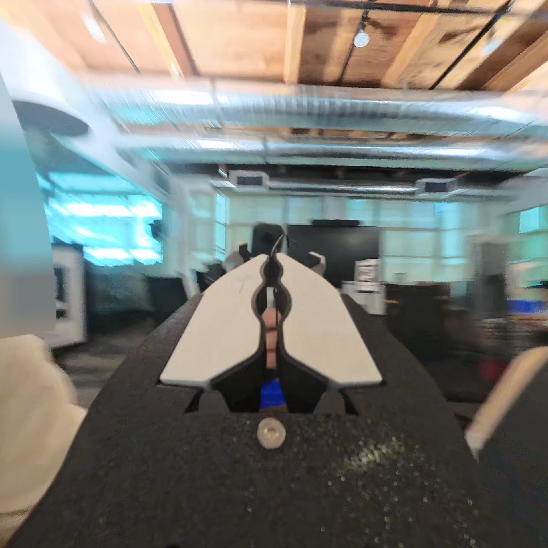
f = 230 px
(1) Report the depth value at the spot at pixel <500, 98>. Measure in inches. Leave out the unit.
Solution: 100.4
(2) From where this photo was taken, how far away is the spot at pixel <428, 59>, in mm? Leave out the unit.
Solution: 2567
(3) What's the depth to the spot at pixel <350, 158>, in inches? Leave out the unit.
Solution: 132.2
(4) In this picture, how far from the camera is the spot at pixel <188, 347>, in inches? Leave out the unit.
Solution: 2.9
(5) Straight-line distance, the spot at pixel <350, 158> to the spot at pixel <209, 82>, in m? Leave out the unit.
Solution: 2.040
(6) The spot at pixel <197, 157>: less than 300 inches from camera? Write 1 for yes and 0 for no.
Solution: 1
